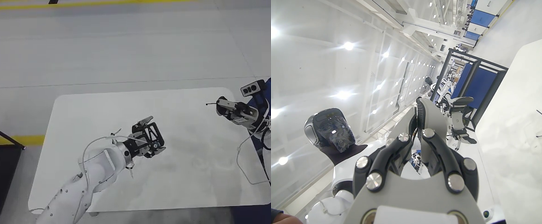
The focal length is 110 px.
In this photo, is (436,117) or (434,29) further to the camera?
(434,29)

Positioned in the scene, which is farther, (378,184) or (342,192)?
(342,192)

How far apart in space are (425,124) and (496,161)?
523 millimetres

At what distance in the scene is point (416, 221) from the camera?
0.047 m

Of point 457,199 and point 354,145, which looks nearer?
point 457,199

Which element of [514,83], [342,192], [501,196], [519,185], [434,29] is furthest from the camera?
[434,29]

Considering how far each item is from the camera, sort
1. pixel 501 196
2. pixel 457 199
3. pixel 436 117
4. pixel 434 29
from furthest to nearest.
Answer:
pixel 434 29
pixel 501 196
pixel 436 117
pixel 457 199

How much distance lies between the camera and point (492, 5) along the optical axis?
2.858 meters

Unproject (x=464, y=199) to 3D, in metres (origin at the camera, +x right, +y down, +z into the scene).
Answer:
(0.028, 0.043, 0.052)

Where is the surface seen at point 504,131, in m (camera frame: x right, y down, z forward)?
(0.428, 0.087, 0.460)

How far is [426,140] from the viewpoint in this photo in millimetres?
87

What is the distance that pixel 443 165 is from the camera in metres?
0.069

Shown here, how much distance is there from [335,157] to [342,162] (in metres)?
0.059

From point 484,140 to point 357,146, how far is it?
0.666 m

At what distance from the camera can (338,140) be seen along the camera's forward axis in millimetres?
512

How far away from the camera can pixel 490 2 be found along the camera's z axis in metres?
2.783

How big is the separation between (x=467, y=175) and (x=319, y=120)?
59.2 cm

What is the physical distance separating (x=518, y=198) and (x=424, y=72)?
7.602m

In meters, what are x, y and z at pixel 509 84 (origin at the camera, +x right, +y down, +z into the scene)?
(0.560, -0.146, 0.559)

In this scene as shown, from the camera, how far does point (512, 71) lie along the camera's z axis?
22.33 inches

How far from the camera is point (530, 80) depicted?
40.9cm

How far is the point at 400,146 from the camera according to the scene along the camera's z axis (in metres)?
0.083

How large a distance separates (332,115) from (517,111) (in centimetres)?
82.5
